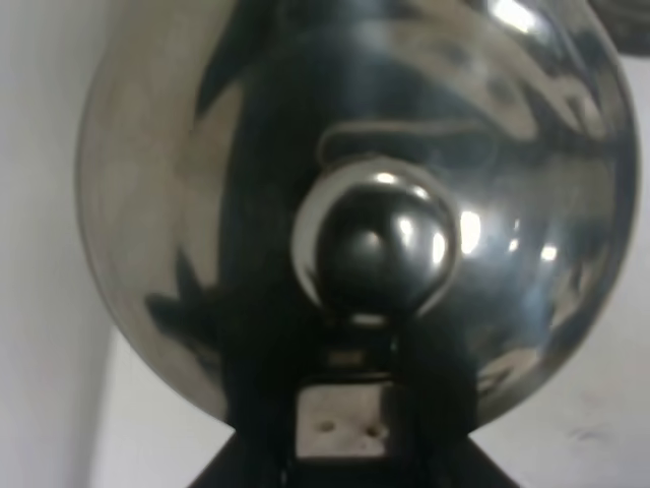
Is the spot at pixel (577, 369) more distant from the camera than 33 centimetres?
No.
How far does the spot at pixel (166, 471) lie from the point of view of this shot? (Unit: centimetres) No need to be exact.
About 36 centimetres.
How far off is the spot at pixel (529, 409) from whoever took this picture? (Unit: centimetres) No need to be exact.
About 26 centimetres.
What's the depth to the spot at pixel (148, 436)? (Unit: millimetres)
About 360 millimetres.
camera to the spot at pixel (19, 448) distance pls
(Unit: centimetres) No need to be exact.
About 41 centimetres.
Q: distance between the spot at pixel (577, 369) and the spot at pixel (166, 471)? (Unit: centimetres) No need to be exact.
About 24 centimetres.
